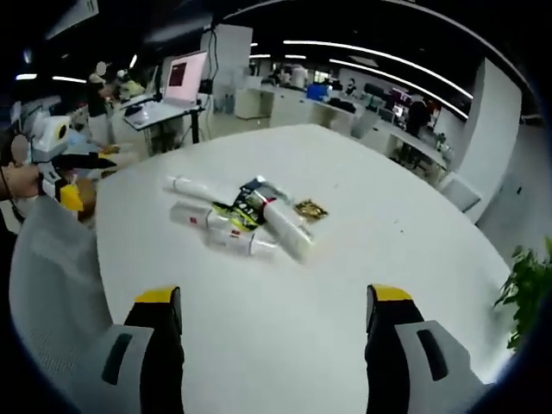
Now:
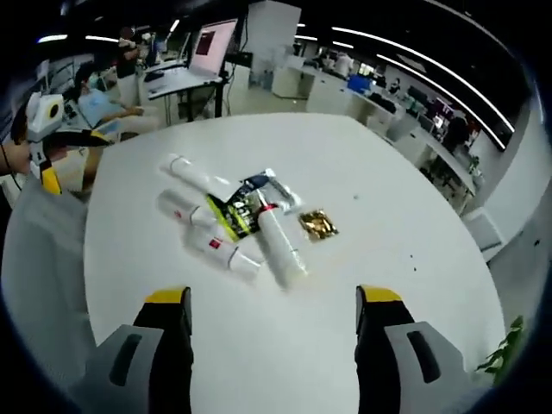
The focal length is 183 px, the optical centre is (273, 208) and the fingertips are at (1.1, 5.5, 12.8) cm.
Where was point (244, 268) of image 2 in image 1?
[263, 251]
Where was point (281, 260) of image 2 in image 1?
[292, 238]
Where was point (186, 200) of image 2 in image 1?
[199, 207]
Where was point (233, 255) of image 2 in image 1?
[251, 243]
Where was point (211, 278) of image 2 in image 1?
[235, 264]
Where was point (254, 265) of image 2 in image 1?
[270, 247]
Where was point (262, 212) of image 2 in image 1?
[265, 206]
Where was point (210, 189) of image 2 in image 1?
[215, 197]
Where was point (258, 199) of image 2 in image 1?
[258, 198]
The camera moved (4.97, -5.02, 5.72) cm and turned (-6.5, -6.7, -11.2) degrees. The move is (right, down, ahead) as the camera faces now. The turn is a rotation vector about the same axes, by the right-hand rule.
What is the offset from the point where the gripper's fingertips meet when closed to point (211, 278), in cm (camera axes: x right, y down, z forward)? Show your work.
Same point in image 1: (235, 264)
Lens distortion: too large to triangulate
Estimated depth ≈ 23.9 cm
Right of the camera ≈ -8.8 cm
Down from the camera ≈ 10.1 cm
Offset = (right, down, depth) − fingertips = (-8.8, 10.1, 23.9) − (1.1, 5.5, 12.8) = (-9.9, 4.6, 11.1) cm
Would the fingertips close on that exact spot? no
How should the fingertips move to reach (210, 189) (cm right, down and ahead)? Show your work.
Same point in image 1: (215, 197)
Lens distortion: small
With the camera's turn undone = (215, 197) rotated by (6.5, 6.7, 11.2) degrees = (242, 168)
Disparity in x = 242 − 210 = 32 px
Pixels from centre = 242 − 273 = -31 px
Depth = (focal length × move right − pixels from centre × move ahead) ÷ disparity = (183 × 4.97 − (-31) × 5.72) ÷ 32 = (909.51 − (-177.32)) ÷ 32 = 1086.83 ÷ 32 = 34.0 cm
Right of the camera ≈ -12.3 cm
Down from the camera ≈ -3.7 cm
Offset = (right, down, depth) − fingertips = (-12.3, -3.7, 34.0) − (1.1, 5.5, 12.8) = (-13.4, -9.2, 21.2) cm
Would the fingertips close on that exact spot? no
